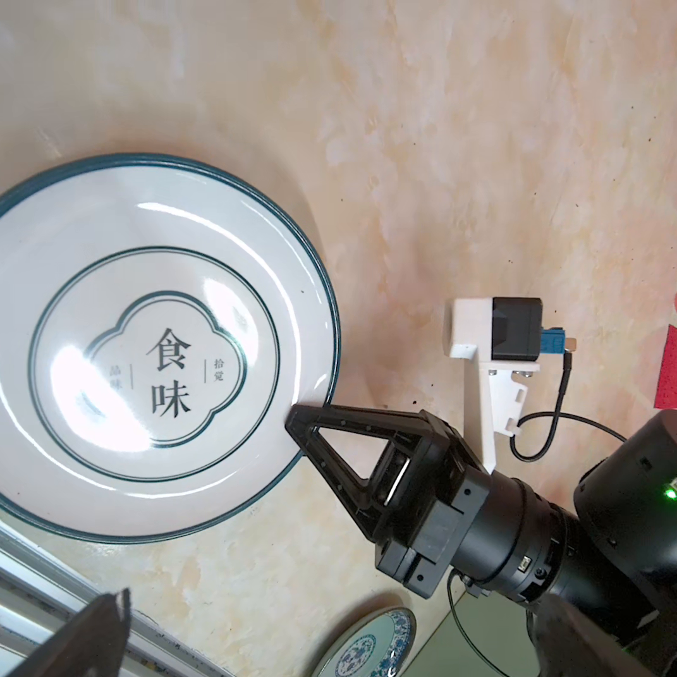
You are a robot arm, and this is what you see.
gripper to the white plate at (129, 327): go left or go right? Left.
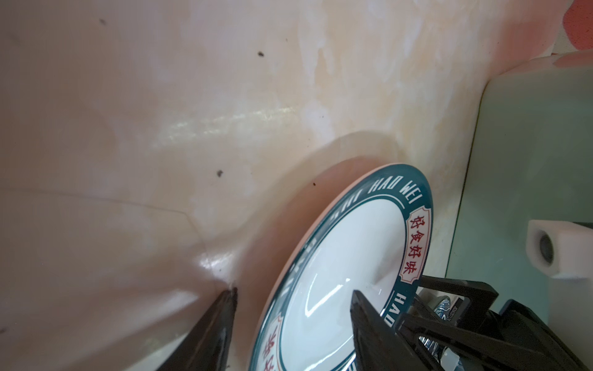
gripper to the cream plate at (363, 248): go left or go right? Right.
